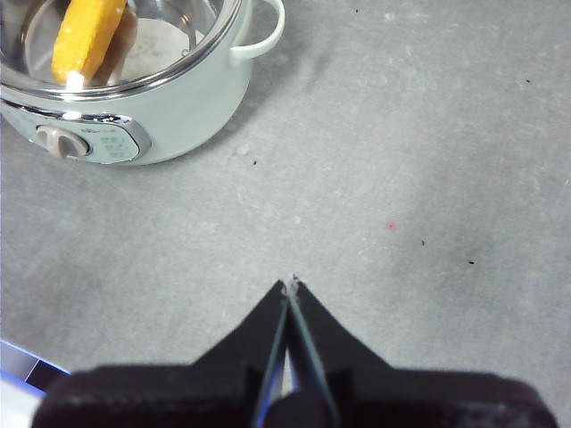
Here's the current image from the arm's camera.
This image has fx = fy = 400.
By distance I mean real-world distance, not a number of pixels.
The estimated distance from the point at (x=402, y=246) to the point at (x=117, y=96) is 29.8cm.
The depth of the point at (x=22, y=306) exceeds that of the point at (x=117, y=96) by 7.8cm.
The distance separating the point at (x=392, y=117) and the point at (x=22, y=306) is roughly 42.2cm.
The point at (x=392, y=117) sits 46.2cm from the camera.
